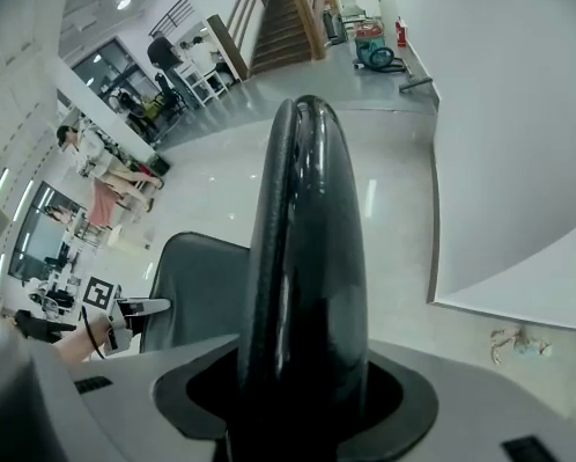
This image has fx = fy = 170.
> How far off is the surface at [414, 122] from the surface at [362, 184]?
22.4 inches
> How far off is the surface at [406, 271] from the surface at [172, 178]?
114.7 inches
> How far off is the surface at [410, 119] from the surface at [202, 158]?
89.5 inches
